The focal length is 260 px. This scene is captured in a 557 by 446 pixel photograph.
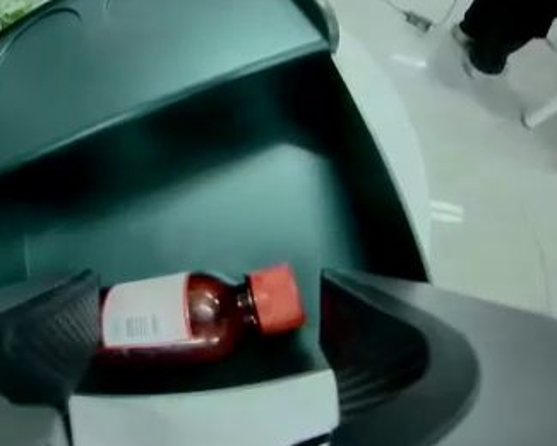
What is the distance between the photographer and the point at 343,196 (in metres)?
0.161

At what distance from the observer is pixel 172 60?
0.319 ft

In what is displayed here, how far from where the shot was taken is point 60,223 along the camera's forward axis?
145 millimetres

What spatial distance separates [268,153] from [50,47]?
163 mm

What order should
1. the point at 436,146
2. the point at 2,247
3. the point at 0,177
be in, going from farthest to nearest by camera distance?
the point at 436,146, the point at 2,247, the point at 0,177

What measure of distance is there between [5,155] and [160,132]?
3.59 inches

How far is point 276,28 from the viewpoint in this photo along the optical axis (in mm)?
101

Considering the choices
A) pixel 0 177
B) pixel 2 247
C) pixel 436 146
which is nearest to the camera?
pixel 0 177

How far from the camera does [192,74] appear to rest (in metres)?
0.097

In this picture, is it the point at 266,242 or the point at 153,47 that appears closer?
the point at 153,47

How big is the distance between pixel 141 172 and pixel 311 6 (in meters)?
0.135

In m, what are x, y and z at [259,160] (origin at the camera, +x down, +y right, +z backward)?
(-0.039, -0.011, -0.163)

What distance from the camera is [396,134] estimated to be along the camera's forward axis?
0.154m

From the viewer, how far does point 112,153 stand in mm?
113

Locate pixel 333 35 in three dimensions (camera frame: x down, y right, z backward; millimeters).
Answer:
(-82, 30, -100)

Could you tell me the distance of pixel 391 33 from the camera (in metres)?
0.941

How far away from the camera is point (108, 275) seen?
14.9 centimetres

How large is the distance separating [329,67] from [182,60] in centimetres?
7.3

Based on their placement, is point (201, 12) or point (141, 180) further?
point (141, 180)

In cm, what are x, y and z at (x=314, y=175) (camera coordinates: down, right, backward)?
(-2.8, 2.3, -16.3)

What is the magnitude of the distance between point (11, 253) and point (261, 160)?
0.189m
